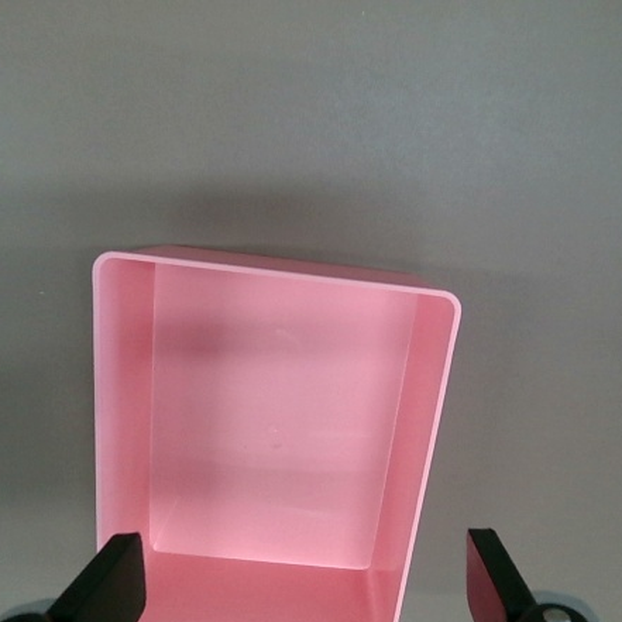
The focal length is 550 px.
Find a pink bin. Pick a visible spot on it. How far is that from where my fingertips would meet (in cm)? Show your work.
Where the fingertips would meet: at (305, 539), depth ≈ 16.4 cm
Pink bin: at (271, 388), depth ≈ 48.4 cm
Ahead = object depth - fingertip depth = 48.4 - 16.4 = 32.0 cm
Right of the fingertips ≈ -5.1 cm
Down from the fingertips ≈ -1.7 cm
Total distance = √(ahead² + right² + down²) = √(32.0² + (-5.1)² + (-1.7)²) = 32.4 cm
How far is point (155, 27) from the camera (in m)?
0.392
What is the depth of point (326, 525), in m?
0.529
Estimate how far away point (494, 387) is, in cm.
48.9
